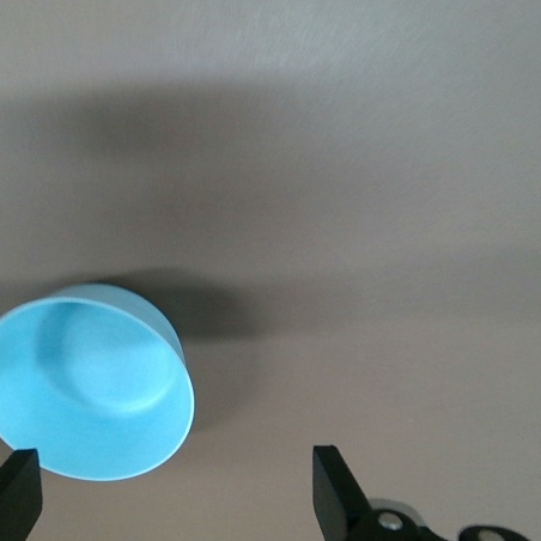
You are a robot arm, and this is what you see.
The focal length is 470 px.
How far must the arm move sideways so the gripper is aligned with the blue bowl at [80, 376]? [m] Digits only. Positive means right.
-0.069
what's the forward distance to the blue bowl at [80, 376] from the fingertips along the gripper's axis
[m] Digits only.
0.132
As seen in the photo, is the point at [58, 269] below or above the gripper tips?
above
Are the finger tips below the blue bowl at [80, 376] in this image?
yes
